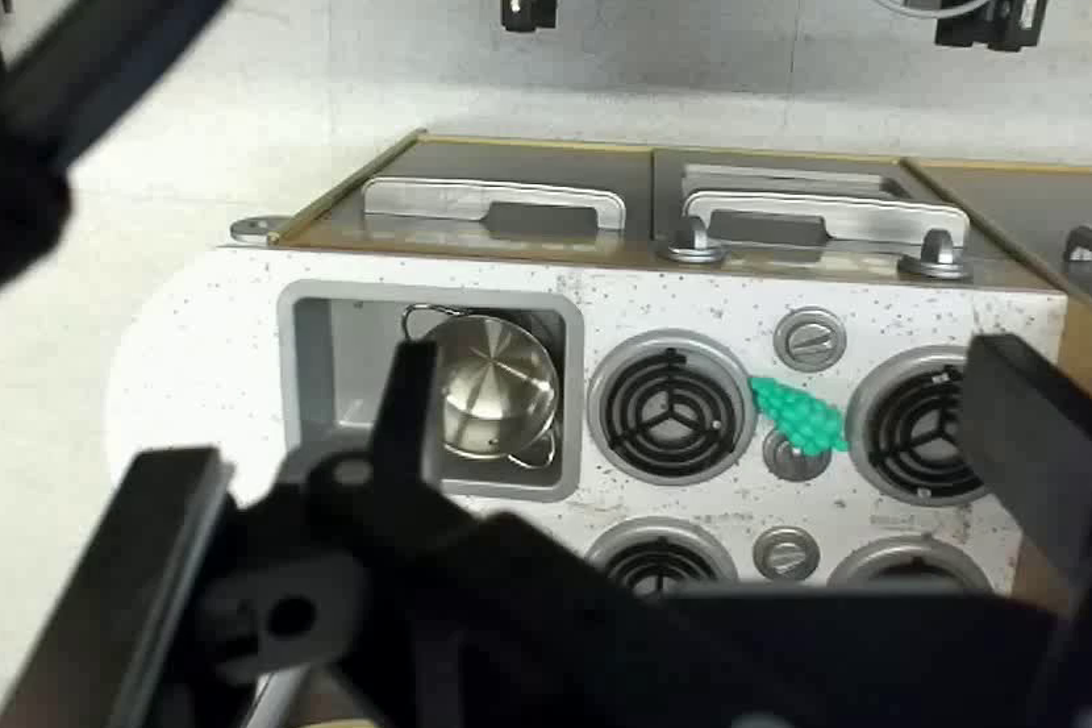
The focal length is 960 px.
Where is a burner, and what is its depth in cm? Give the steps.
Location: (667, 421)
Edge pixels: (592, 409), (745, 409)
Size in the image = 745 - 592 = 153 px
Physical size ≈ 12.1 cm
Distance from the camera = focal length * physical size / size in the image = 960 * 12.1 / 153 = 75.9 cm
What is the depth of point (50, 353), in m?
1.457
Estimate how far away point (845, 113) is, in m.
1.249
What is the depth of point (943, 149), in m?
1.246
